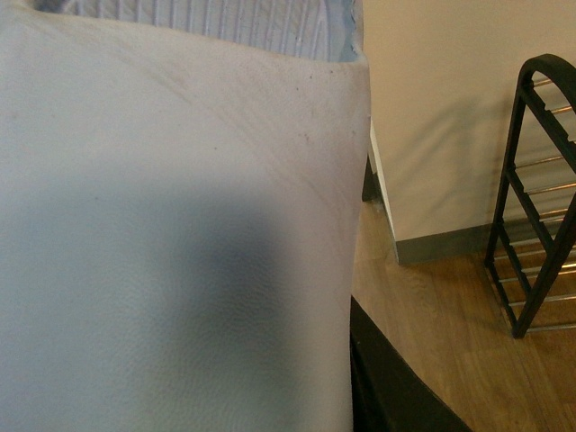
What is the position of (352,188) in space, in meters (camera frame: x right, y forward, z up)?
(0.013, 0.074, 0.007)

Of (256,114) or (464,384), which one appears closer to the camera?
(256,114)

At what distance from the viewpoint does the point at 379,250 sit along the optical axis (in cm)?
83.7

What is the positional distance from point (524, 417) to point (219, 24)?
73.8 cm

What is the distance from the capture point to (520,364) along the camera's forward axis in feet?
2.038

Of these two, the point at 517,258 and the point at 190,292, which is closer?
the point at 190,292

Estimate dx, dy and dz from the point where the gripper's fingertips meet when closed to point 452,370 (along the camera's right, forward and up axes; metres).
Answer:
(0.291, 0.547, -0.251)

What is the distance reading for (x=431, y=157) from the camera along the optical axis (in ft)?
1.861

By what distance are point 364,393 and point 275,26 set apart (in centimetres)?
7.0

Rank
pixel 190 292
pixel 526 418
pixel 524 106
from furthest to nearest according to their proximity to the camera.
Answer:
1. pixel 526 418
2. pixel 524 106
3. pixel 190 292

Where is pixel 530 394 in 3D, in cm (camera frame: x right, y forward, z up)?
(40.5, 59.2, -29.0)

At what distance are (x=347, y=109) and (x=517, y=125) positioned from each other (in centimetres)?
49.7

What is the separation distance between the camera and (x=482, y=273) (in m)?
0.727

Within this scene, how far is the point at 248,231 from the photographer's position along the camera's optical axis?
0.064 meters

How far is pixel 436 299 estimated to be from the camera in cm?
72.9

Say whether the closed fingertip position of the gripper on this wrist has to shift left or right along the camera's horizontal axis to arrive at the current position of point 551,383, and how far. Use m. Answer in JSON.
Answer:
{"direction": "right", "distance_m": 0.431}

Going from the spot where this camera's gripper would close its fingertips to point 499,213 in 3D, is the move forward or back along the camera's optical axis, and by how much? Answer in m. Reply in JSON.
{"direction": "forward", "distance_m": 0.534}

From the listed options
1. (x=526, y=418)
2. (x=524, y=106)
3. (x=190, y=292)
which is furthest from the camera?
(x=526, y=418)

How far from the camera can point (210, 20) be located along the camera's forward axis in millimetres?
65

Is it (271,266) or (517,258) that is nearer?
(271,266)

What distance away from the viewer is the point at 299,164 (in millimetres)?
66

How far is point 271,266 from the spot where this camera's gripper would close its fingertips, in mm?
41

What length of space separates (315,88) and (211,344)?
1.99 inches

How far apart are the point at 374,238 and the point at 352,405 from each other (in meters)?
0.816

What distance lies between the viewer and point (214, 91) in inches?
2.51

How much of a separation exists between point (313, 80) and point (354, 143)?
1.5 centimetres

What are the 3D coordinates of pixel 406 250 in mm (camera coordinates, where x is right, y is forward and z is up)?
(257, 775, -65)
